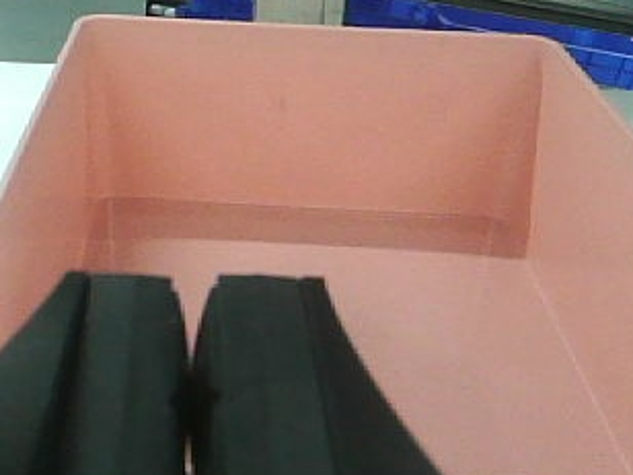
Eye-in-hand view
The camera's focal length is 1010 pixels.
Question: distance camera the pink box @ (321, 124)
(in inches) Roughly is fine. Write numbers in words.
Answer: twenty inches

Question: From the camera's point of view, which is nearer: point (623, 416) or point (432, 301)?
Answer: point (623, 416)

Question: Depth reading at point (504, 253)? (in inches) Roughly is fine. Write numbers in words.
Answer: twenty-one inches

